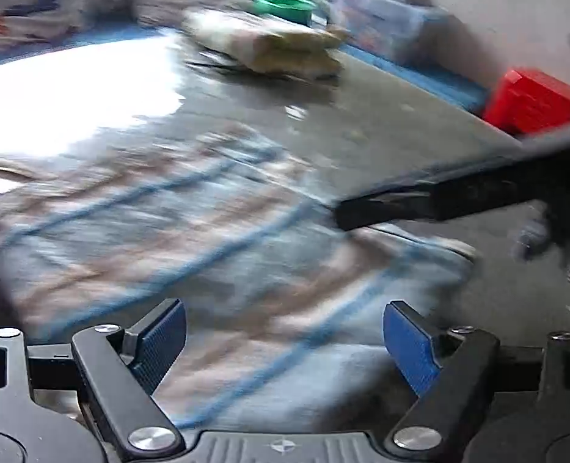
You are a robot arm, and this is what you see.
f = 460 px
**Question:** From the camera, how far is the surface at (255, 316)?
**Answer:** 20.3 centimetres.

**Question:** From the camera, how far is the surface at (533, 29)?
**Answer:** 145.7 centimetres.

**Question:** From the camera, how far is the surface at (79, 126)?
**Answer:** 35.8 centimetres.

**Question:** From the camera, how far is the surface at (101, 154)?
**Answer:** 33.1 centimetres.

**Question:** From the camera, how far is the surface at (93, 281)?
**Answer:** 19.1 centimetres.

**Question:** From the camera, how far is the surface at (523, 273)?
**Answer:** 29.8 centimetres.

